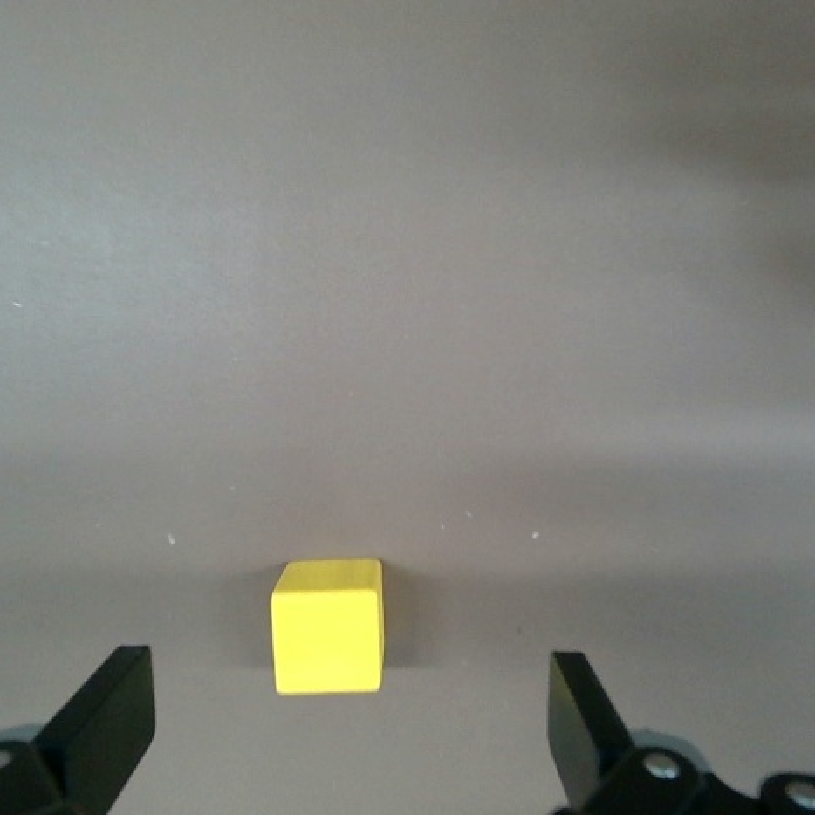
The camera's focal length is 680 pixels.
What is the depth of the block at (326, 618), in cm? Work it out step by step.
Real span ~ 6.6 cm
Opposite edges: (325, 559), (329, 693)
Apparent span = sqrt((329 - 325)**2 + (693 - 559)**2) = 134 px
Distance from the camera = focal length * real span / apparent span = 680 * 6.6 / 134 = 33.5 cm
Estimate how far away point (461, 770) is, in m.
0.37
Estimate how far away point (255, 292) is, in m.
0.34
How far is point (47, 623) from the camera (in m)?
0.36
